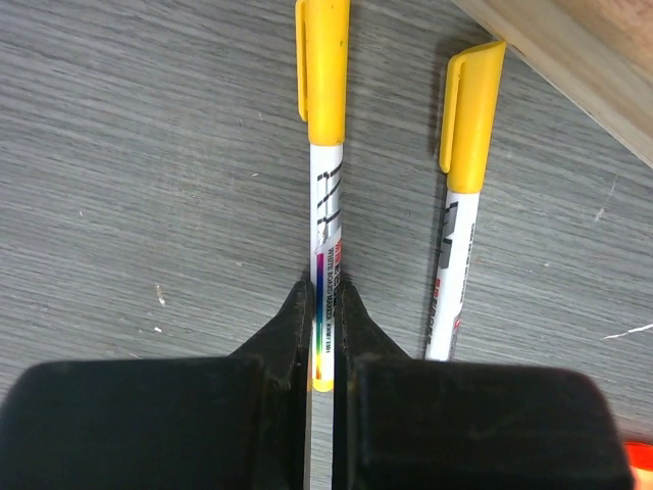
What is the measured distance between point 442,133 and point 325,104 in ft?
0.117

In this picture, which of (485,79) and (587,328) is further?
(587,328)

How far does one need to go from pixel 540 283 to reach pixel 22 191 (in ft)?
0.615

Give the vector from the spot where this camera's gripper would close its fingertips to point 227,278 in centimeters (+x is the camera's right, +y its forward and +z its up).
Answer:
(-3.5, 0.1, 0.5)

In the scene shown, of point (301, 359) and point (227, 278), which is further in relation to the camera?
point (227, 278)

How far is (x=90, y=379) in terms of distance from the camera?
34 millimetres

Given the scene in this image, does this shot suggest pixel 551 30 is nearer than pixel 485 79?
Yes

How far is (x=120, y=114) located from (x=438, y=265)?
11.6 cm

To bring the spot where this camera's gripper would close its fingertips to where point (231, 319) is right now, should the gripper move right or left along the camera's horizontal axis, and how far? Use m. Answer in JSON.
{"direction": "left", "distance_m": 0.036}

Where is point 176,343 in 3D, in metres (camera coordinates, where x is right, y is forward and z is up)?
(-0.063, 0.166, -0.040)

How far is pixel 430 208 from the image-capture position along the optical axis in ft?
0.443

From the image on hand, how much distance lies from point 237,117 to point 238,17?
0.028m

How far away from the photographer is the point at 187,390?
0.033 meters

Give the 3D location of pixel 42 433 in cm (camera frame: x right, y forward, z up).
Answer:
(-2.2, 3.1, -1.5)

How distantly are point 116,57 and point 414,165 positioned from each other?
0.315ft

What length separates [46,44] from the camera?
0.116 meters

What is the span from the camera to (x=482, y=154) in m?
0.116

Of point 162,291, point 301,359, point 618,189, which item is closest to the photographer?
point 301,359

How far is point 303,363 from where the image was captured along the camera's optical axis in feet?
0.259

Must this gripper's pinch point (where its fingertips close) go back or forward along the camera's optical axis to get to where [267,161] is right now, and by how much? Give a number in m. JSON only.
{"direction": "back", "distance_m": 0.020}

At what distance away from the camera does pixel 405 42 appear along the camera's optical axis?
0.371 ft

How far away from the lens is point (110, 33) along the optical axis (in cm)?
11.4

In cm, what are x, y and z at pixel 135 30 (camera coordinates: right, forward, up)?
(-5.5, 11.4, 6.2)

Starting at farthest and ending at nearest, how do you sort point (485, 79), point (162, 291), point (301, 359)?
1. point (162, 291)
2. point (485, 79)
3. point (301, 359)

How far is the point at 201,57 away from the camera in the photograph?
0.117 meters

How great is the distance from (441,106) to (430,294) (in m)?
0.067

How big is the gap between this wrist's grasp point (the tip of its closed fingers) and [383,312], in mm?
26
